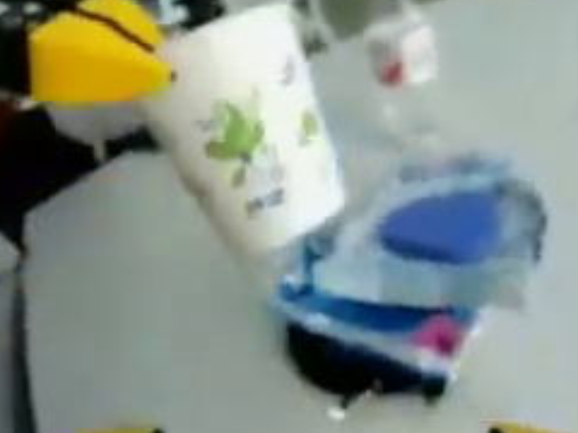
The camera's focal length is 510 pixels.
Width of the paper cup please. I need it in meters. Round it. about 0.06 meters
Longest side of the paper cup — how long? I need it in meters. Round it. about 0.08 meters
